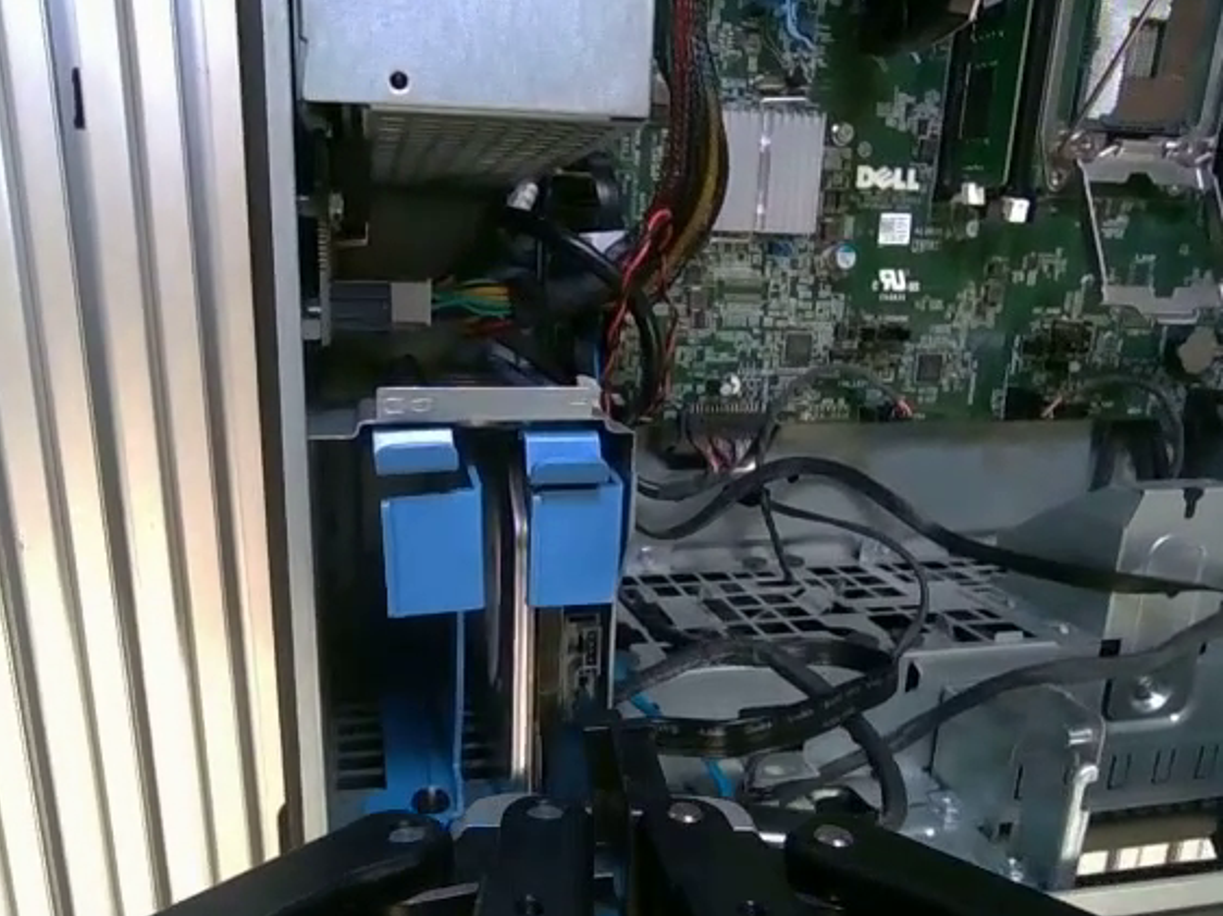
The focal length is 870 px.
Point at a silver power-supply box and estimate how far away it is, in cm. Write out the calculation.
Position in the image: (490, 70)
Edge pixels: (301, 72), (651, 72)
Size in pixels = 651 − 301 = 350 px
Actual size ≈ 6.2 cm
Depth = focal length × actual size ÷ size in pixels = 870 × 6.2 ÷ 350 = 15.4 cm
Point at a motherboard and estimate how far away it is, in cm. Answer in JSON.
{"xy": [958, 266], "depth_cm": 33.5}
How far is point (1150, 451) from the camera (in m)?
0.38
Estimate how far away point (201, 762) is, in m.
0.34
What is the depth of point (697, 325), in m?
0.32
